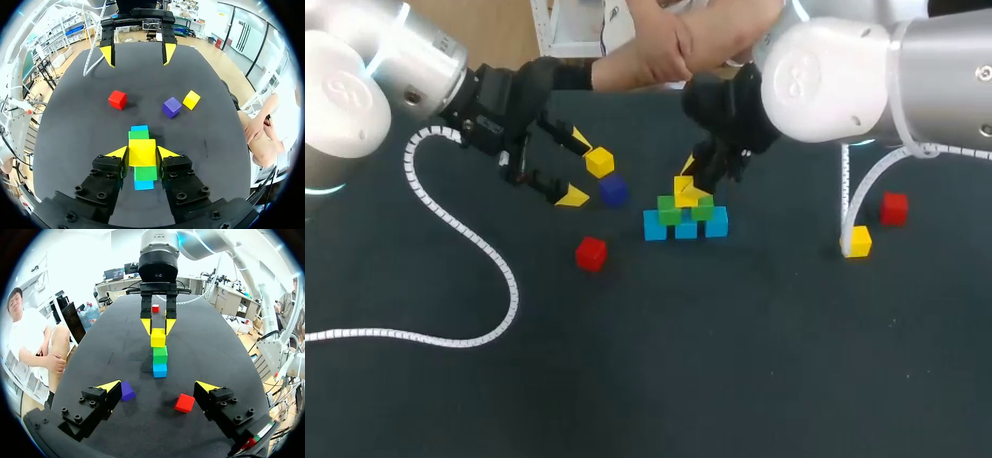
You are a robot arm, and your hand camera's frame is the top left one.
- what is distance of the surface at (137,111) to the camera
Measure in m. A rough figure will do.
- approx. 0.23 m
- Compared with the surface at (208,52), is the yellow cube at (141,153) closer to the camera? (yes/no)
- yes
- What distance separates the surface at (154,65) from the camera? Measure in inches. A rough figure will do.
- approx. 13 in
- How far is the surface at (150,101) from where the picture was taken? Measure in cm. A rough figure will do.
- approx. 25 cm
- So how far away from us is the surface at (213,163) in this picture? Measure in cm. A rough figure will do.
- approx. 17 cm
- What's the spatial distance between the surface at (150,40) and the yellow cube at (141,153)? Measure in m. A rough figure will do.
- approx. 2.90 m
